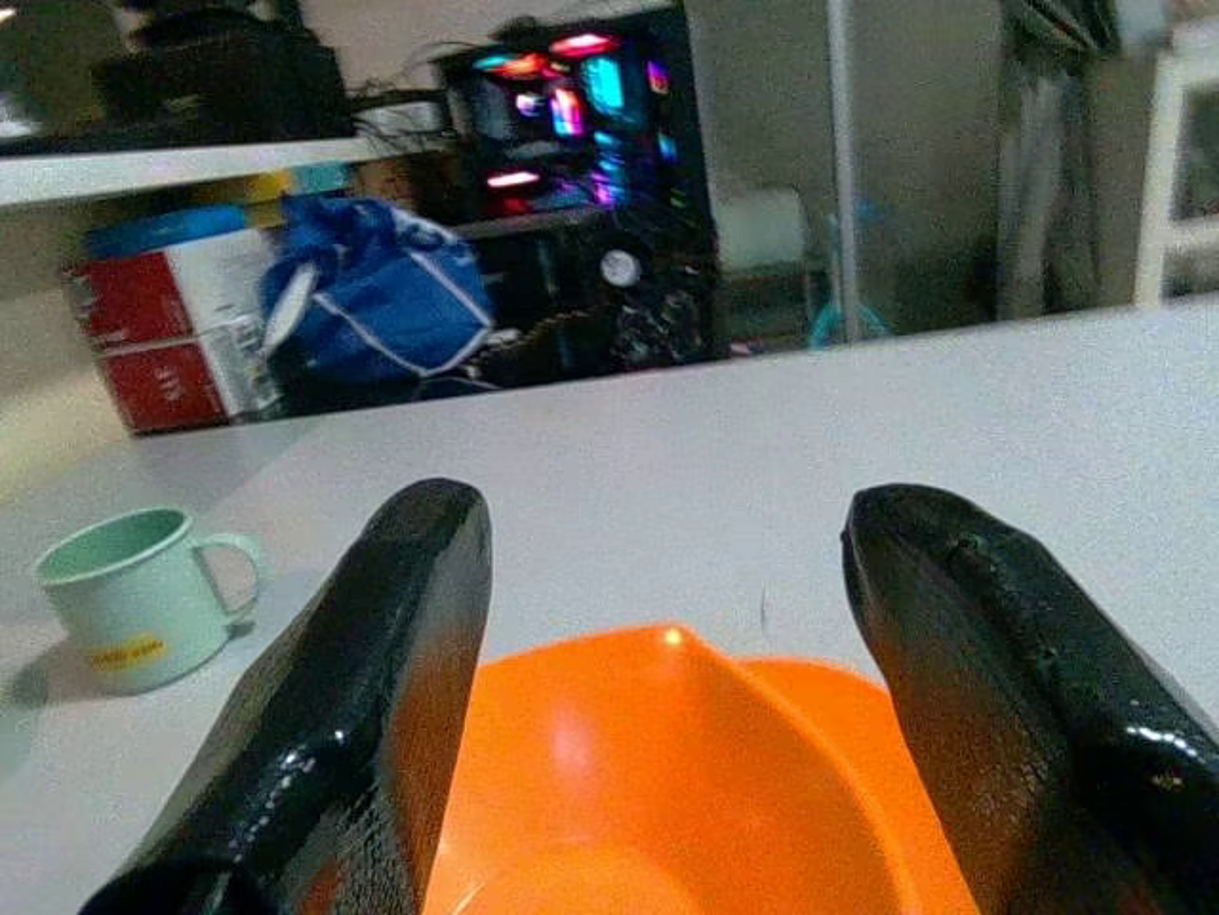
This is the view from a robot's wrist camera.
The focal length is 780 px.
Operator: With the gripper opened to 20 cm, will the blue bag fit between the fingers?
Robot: No.
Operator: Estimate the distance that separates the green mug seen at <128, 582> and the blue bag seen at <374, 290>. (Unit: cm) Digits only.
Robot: 58.5
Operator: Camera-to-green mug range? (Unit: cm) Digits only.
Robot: 39.4
